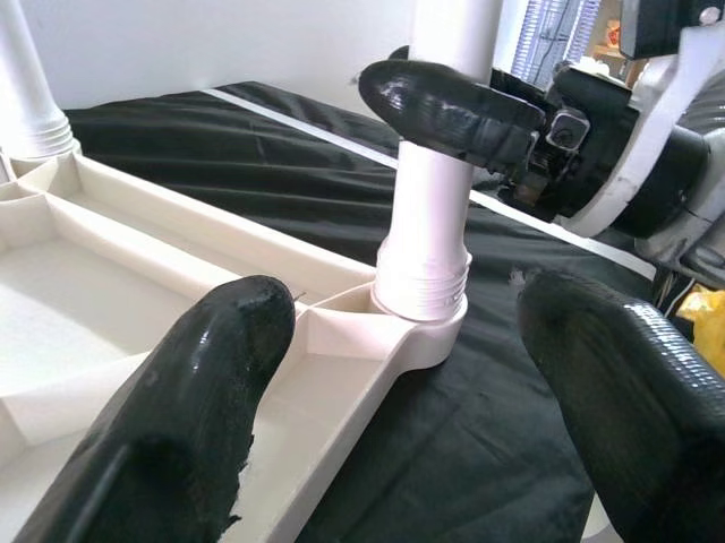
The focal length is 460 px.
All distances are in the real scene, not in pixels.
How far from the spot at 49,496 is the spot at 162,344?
0.023 m
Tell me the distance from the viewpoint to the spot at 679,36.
0.150 m
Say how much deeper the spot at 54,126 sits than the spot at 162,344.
0.257 m
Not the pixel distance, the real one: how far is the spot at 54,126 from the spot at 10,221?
0.082 m
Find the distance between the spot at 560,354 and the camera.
0.083 m
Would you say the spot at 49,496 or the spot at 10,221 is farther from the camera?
the spot at 10,221
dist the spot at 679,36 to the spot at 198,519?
0.190 m
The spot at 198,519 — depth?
0.063 m
